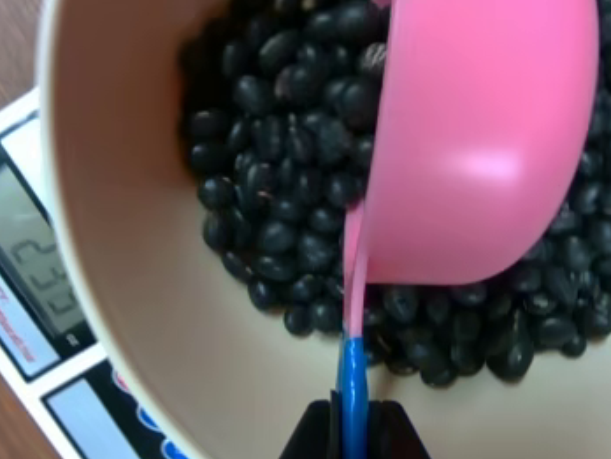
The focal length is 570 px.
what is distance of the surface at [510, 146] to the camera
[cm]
7.4 cm or so.
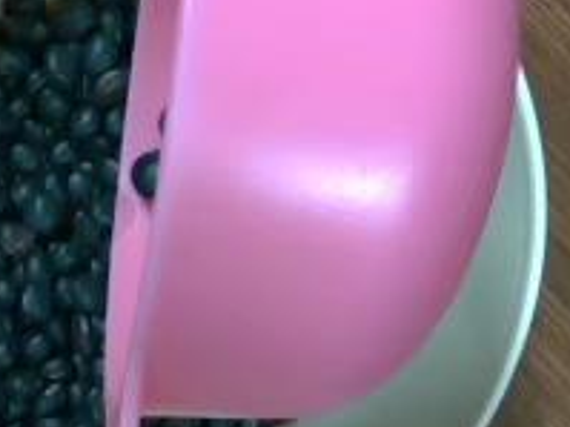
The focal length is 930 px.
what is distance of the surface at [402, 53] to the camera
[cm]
8.0 cm or so.
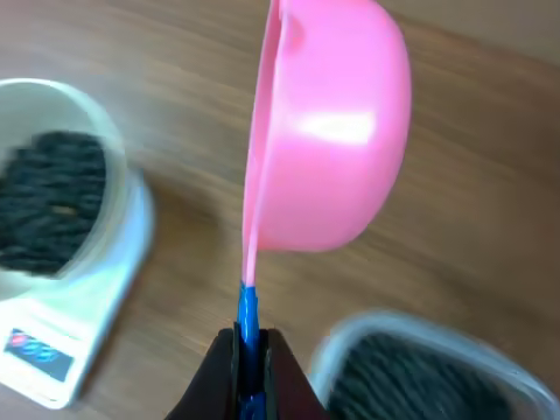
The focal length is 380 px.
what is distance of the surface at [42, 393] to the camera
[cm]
29.8 cm or so.
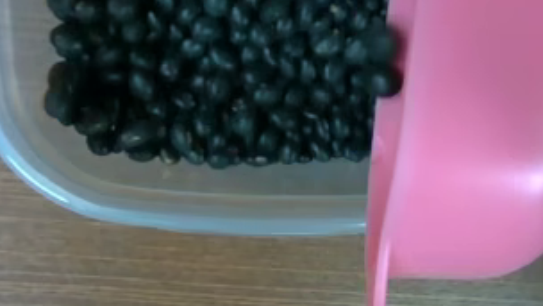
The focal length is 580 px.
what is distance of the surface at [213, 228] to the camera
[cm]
18.3 cm or so.
